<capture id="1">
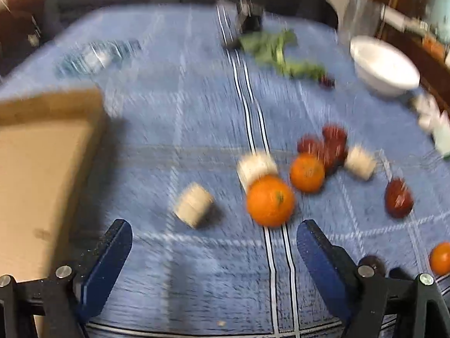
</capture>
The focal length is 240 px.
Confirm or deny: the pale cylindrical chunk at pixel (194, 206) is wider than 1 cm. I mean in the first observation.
Yes.
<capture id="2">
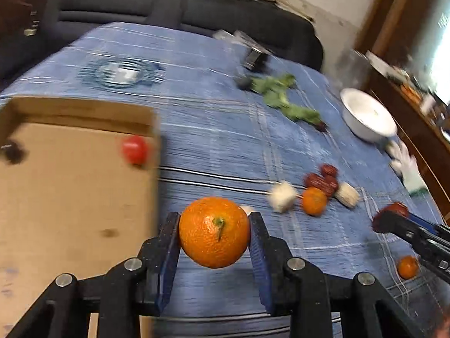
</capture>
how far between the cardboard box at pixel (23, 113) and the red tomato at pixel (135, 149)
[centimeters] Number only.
17.3
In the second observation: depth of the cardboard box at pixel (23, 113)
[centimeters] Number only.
22.7
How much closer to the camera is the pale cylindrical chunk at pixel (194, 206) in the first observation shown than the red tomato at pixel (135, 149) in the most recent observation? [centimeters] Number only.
7.8
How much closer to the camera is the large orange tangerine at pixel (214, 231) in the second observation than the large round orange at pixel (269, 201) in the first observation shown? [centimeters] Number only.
5.2
